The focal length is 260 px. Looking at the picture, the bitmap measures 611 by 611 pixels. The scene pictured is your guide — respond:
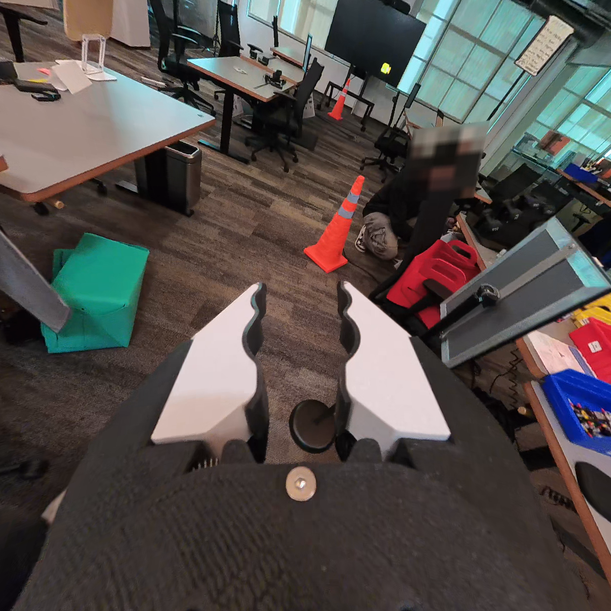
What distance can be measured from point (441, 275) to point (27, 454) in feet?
5.612

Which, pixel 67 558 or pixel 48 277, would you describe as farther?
pixel 48 277

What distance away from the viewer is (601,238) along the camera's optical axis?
2984 millimetres

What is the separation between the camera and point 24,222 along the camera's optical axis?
1.454 metres

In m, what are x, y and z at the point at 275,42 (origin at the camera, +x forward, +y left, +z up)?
(4.246, 0.503, 4.357)

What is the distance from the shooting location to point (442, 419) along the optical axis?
0.066 meters

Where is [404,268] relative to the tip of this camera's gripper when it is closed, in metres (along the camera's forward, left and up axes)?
(1.080, -0.477, 0.167)

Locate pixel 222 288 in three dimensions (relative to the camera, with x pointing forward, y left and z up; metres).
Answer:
(1.630, 0.527, 0.108)

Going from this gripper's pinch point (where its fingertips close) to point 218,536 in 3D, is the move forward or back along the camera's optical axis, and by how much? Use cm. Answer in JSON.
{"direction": "back", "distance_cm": 11.0}

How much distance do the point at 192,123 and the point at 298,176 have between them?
1875 mm

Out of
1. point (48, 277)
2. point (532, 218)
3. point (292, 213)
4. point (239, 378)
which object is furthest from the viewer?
point (292, 213)

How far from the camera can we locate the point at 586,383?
2.774ft

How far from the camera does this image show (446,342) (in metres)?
0.608

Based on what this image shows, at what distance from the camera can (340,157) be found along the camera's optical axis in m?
4.136

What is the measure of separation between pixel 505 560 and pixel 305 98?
3423 mm

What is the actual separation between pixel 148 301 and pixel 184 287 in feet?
0.689

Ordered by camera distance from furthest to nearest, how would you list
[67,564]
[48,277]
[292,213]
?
[292,213]
[48,277]
[67,564]

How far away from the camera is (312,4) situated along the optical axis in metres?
4.983

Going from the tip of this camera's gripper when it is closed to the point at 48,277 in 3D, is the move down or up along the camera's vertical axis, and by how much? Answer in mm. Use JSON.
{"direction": "up", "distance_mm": 132}

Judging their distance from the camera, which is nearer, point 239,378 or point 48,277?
point 239,378

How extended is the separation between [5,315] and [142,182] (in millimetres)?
1222

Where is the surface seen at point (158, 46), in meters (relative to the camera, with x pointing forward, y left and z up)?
(4.517, 2.599, 4.561)

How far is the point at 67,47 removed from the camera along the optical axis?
3238 millimetres

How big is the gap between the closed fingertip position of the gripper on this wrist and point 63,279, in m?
1.308

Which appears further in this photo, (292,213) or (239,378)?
(292,213)

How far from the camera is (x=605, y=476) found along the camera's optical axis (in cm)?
69.5

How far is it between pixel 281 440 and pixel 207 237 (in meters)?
1.458
